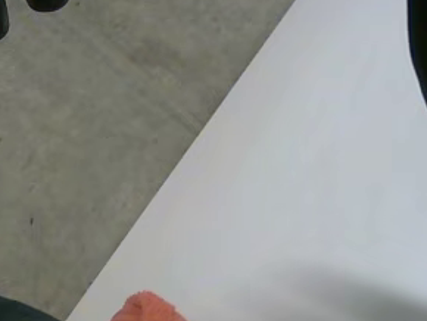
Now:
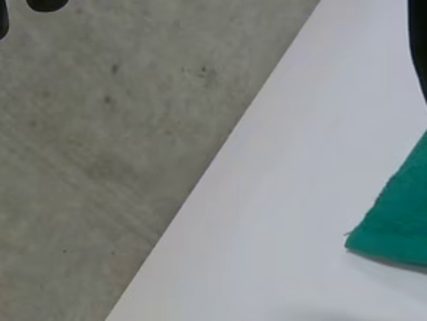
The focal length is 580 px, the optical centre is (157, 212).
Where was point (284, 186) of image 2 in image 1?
[342, 59]
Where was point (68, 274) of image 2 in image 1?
[110, 160]
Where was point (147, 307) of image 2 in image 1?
[192, 189]
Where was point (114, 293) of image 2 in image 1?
[155, 182]
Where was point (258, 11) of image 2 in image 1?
out of view
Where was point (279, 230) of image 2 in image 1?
[336, 100]
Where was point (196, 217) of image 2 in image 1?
[242, 103]
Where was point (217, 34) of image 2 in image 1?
out of view
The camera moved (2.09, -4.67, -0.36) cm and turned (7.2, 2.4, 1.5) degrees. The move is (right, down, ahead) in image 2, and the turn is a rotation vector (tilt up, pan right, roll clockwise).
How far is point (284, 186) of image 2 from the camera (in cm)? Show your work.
Match in image 1: (342, 59)
Lens distortion: small
Without the rotation = (342, 59) rotated by (-7.2, -2.4, -1.5) degrees = (308, 132)
Disparity in y = 132 - 186 = -54 px
Pixels from centre = 132 - 212 = -80 px
Depth = (focal length * move down - pixels from centre * move ahead) / disparity = (580 * (-4.67) - (-80) * (-0.36)) / (-54) = (-2708.6 - 28.8) / (-54) = -2737.4 / (-54) = 50.7 cm
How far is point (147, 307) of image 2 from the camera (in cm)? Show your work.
Match in image 1: (192, 189)
Lens distortion: small
Without the rotation = (192, 189) rotated by (-7.2, -2.4, -1.5) degrees = (168, 261)
Disparity in y = 261 - 307 = -46 px
Pixels from centre = 261 - 212 = 49 px
Depth = (focal length * move down - pixels from centre * move ahead) / disparity = (580 * (-4.67) - 49 * (-0.36)) / (-46) = (-2708.6 - (-17.64)) / (-46) = -2690.96 / (-46) = 58.5 cm
